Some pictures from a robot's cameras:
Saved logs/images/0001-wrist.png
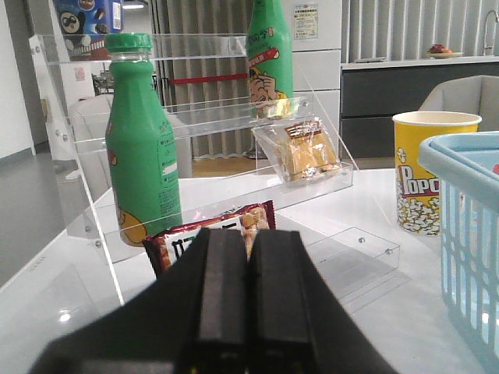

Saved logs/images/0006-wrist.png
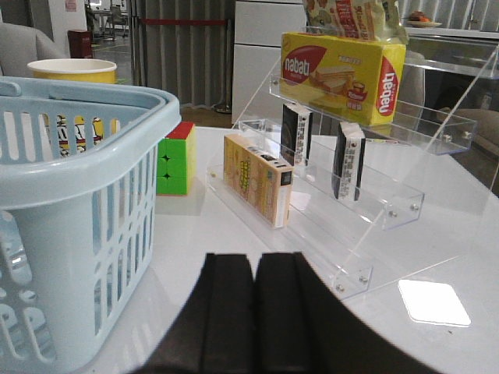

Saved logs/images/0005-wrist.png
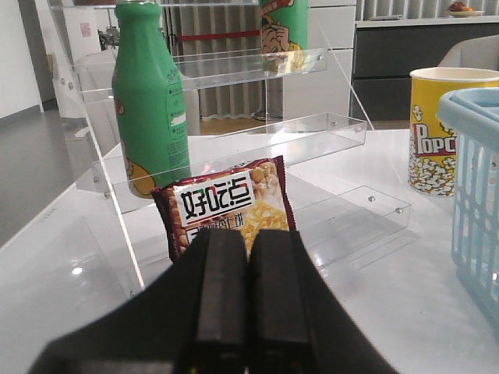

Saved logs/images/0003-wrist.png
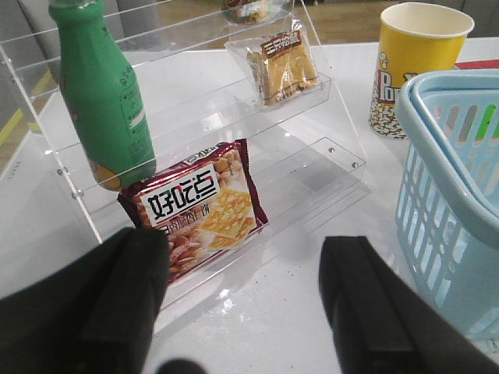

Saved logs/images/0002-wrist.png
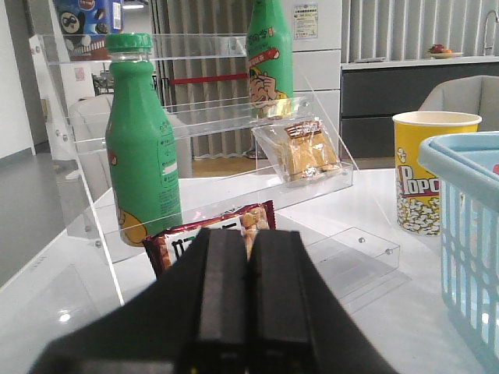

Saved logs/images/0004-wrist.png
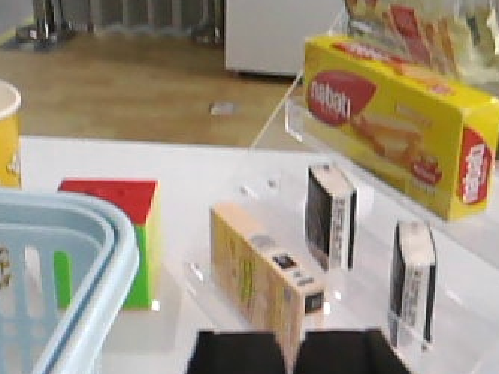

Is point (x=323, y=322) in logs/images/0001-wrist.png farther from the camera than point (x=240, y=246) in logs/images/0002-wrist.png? no
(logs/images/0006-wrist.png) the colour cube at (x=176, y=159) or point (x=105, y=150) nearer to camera point (x=105, y=150)
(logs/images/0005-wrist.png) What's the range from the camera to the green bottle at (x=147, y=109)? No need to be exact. 14 in
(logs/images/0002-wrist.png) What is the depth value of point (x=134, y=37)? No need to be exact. 14 in
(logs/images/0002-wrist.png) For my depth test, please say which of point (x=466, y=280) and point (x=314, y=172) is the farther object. point (x=314, y=172)
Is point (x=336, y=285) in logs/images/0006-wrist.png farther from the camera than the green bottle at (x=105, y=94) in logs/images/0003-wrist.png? yes
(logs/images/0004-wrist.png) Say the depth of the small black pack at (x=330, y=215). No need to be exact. 22 in
